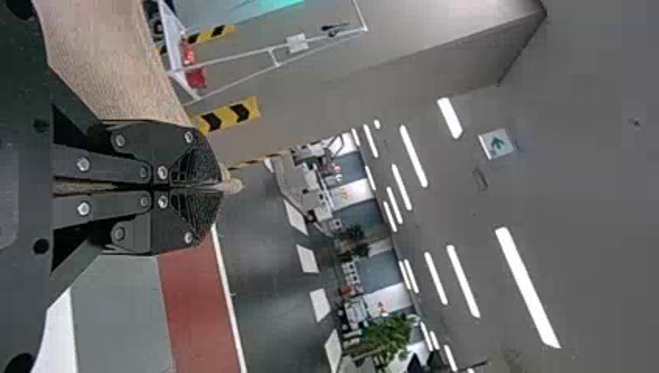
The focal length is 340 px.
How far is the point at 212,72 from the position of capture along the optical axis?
86.76 inches

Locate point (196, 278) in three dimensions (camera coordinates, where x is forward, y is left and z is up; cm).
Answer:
(238.7, 98.1, -66.8)

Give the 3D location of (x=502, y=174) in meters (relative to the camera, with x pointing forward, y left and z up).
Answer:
(3.303, -1.653, 0.100)

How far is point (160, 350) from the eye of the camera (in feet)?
5.703

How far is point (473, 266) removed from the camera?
5.084 meters

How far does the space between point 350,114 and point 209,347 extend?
6.325ft

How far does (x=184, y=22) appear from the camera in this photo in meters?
2.349

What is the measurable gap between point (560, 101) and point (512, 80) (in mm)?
530

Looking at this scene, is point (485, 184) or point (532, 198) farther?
point (485, 184)

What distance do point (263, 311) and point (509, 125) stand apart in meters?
2.967

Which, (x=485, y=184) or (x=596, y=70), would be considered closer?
(x=596, y=70)

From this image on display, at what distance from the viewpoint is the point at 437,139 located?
4.869 m

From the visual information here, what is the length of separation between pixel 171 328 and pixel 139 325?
32.0 centimetres

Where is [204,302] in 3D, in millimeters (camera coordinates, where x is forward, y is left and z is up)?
(2379, 923, -831)

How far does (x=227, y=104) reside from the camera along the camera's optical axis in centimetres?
213.6

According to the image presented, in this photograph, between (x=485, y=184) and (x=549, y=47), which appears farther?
(x=485, y=184)

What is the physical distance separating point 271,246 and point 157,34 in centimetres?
302.7

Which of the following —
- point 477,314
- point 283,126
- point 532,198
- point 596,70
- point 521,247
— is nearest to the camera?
point 596,70

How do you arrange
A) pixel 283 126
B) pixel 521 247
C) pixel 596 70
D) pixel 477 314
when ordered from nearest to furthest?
pixel 596 70, pixel 283 126, pixel 521 247, pixel 477 314

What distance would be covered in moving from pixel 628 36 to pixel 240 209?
3495 mm

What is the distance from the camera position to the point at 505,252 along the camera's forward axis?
145.29 inches

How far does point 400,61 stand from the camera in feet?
6.984

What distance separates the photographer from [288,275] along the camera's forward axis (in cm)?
507.5
